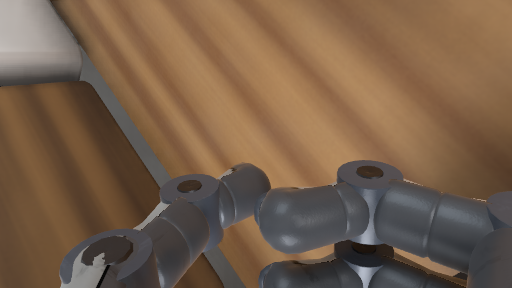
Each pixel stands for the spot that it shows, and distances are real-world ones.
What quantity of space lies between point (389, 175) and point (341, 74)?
118 mm

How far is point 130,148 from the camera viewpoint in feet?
1.120

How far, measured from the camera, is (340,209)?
0.267 feet

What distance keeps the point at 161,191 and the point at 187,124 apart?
19.1 centimetres

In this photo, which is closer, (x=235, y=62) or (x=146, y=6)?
(x=235, y=62)

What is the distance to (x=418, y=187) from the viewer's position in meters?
0.080

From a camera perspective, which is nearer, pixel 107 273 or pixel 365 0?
pixel 107 273

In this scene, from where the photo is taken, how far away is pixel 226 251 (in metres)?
0.295

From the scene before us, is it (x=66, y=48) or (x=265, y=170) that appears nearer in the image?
(x=265, y=170)

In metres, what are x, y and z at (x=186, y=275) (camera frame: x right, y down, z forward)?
(-0.056, 0.105, 0.283)

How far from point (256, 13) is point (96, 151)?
0.196 m

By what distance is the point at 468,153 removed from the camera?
0.531ft

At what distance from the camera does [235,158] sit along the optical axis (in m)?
0.264

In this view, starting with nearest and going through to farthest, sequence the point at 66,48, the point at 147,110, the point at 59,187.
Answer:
the point at 59,187, the point at 147,110, the point at 66,48

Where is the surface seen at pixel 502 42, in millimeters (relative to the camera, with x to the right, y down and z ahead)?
(102, -42, 145)

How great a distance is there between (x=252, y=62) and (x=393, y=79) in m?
0.094

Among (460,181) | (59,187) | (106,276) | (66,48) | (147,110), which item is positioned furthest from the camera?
(66,48)

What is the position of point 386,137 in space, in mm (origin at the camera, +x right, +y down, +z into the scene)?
(69, -3, 186)

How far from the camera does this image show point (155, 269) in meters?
0.082

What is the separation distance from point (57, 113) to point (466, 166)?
32.9cm

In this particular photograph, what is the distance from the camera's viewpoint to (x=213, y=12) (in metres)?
0.248

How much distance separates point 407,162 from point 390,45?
0.196 feet

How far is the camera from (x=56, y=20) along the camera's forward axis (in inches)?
15.13
